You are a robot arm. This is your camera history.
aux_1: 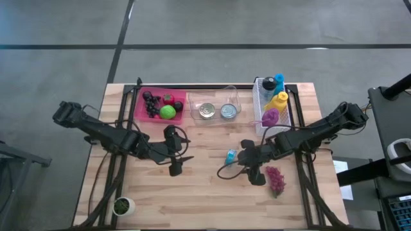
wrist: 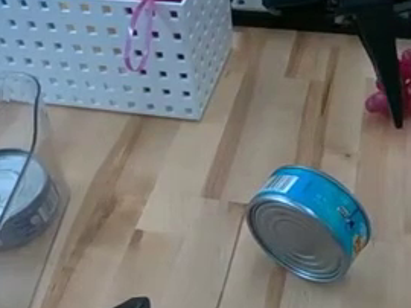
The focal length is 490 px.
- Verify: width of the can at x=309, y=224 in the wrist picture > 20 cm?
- No
